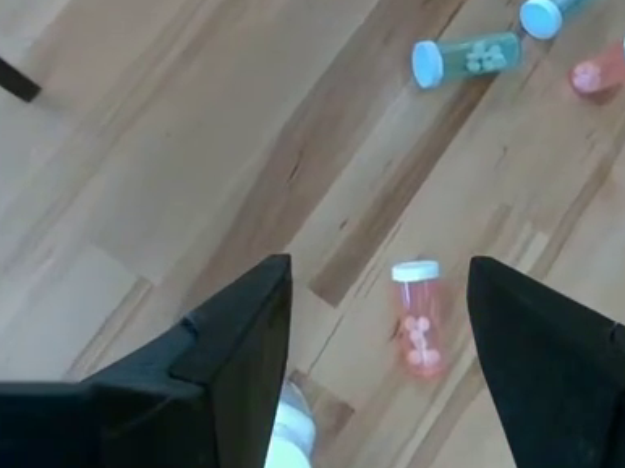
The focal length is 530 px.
- TCP correction for the pink bottle located at <418, 323>: Right by 3.4 cm, down by 12.2 cm
- the pink bottle located at <418, 323> range from camera: 30.6 cm
